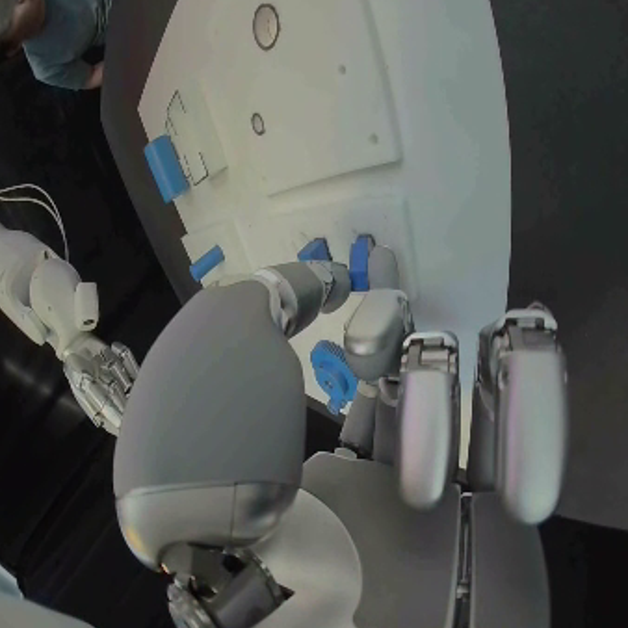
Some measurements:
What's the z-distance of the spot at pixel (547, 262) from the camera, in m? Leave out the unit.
0.088
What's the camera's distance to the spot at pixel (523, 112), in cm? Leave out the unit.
6.6
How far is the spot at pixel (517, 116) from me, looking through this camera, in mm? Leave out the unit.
68
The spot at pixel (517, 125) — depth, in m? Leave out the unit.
0.070
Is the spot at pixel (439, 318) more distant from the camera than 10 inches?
nope
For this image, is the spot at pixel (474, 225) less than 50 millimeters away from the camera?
nope
